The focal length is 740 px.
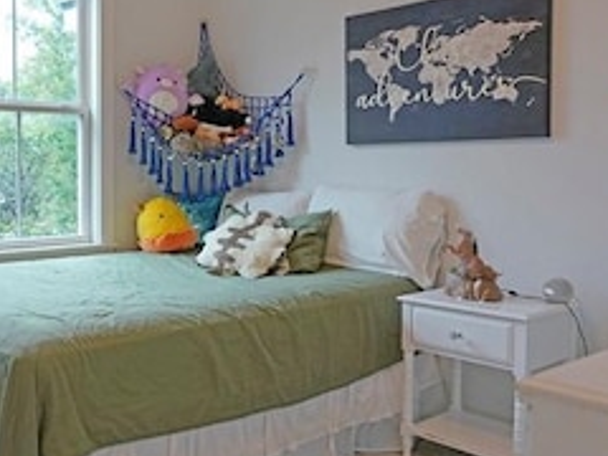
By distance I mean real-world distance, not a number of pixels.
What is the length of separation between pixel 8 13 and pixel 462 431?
8.95 feet

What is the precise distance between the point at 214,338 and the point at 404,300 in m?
0.92

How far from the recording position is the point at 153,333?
7.04ft

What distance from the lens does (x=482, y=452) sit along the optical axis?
288cm

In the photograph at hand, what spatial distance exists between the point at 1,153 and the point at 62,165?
361mm

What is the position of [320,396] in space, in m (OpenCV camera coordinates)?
(0.03, 0.60, 2.75)

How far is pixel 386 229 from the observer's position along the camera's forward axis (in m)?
3.30

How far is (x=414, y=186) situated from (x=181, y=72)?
1443mm

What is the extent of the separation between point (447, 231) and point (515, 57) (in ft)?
2.46

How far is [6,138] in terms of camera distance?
3.41m

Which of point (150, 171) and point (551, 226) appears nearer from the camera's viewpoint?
point (551, 226)

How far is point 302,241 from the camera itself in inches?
128

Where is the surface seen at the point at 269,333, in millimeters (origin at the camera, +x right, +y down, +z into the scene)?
(-131, 350, 2523)

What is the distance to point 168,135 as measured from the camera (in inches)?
152

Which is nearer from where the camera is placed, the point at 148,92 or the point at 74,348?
the point at 74,348

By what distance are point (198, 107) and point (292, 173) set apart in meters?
0.62

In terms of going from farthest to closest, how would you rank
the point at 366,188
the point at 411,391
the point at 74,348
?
1. the point at 366,188
2. the point at 411,391
3. the point at 74,348

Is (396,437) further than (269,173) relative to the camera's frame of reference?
No

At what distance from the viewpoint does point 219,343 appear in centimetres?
234

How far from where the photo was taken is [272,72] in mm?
3983

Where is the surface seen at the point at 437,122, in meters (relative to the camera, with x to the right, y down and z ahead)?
(0.53, -0.45, 3.39)

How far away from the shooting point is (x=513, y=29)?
10.4ft

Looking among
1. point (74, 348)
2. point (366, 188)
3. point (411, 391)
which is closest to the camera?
point (74, 348)
